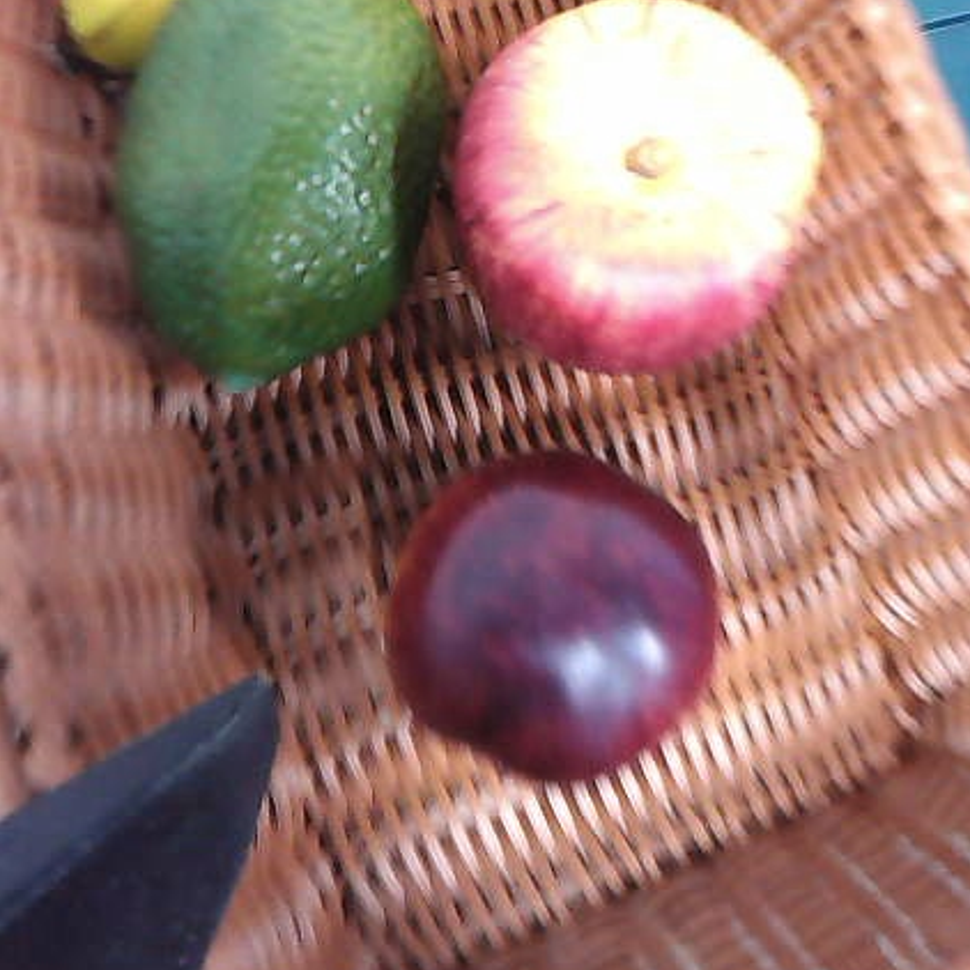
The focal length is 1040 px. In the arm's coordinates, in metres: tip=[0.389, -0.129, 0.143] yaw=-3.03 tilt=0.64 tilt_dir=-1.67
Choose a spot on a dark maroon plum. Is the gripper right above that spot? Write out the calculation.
Dark maroon plum: at (555, 612)
Going straight down, the gripper lands at: (600, 709)
Error right in the image ≈ -0.007 m
Error up in the image ≈ 0.016 m
Image right, in the arm's axes = (cos(yaw), sin(yaw)) = (cos(-3.03), sin(-3.03)) = (-0.994, -0.111)
Image up, in the arm's axes = (-sin(yaw), cos(yaw)) = (0.111, -0.994)
Move = error right × image right + error up × image up = -0.007 × (-0.994, -0.111) + 0.016 × (0.111, -0.994) = (0.009, -0.015) m
Target = tip + move = (0.389, -0.129) + (0.009, -0.015) = (0.398, -0.144) m
Length of the move = √(0.009² + (-0.015)²) = 0.017 m
Lined up (within 0.02 m)? 0.017 < 0.02, so yes
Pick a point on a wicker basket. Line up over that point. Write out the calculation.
Wicker basket: at (920, 474)
Going straight down, the gripper lands at: (600, 709)
Error right in the image ≈ 0.072 m
Error up in the image ≈ 0.049 m
Image right, in the arm's axes = (cos(yaw), sin(yaw)) = (cos(-3.03), sin(-3.03)) = (-0.994, -0.111)
Image up, in the arm's axes = (-sin(yaw), cos(yaw)) = (0.111, -0.994)
Move = error right × image right + error up × image up = 0.072 × (-0.994, -0.111) + 0.049 × (0.111, -0.994) = (-0.066, -0.057) m
Target = tip + move = (0.389, -0.129) + (-0.066, -0.057) = (0.323, -0.186) m
Length of the move = √((-0.066)² + (-0.057)²) = 0.087 m
Lined up already (within 0.02 m)? 0.087 ≥ 0.02, so no
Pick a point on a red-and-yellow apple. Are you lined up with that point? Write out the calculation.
Red-and-yellow apple: at (633, 173)
Going straight down, the gripper lands at: (600, 709)
Error right in the image ≈ 0.004 m
Error up in the image ≈ 0.092 m
Image right, in the arm's axes = (cos(yaw), sin(yaw)) = (cos(-3.03), sin(-3.03)) = (-0.994, -0.111)
Image up, in the arm's axes = (-sin(yaw), cos(yaw)) = (0.111, -0.994)
Move = error right × image right + error up × image up = 0.004 × (-0.994, -0.111) + 0.092 × (0.111, -0.994) = (0.006, -0.092) m
Target = tip + move = (0.389, -0.129) + (0.006, -0.092) = (0.395, -0.221) m
Length of the move = √(0.006² + (-0.092)²) = 0.092 m
Lined up (within 0.02 m)? 0.092 ≥ 0.02, so no
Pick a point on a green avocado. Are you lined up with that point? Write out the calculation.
Green avocado: at (279, 155)
Going straight down, the gripper lands at: (600, 709)
Error right in the image ≈ -0.058 m
Error up in the image ≈ 0.096 m
Image right, in the arm's axes = (cos(yaw), sin(yaw)) = (cos(-3.03), sin(-3.03)) = (-0.994, -0.111)
Image up, in the arm's axes = (-sin(yaw), cos(yaw)) = (0.111, -0.994)
Move = error right × image right + error up × image up = -0.058 × (-0.994, -0.111) + 0.096 × (0.111, -0.994) = (0.068, -0.089) m
Target = tip + move = (0.389, -0.129) + (0.068, -0.089) = (0.457, -0.218) m
Length of the move = √(0.068² + (-0.089)²) = 0.112 m
Lined up (within 0.02 m)? 0.112 ≥ 0.02, so no
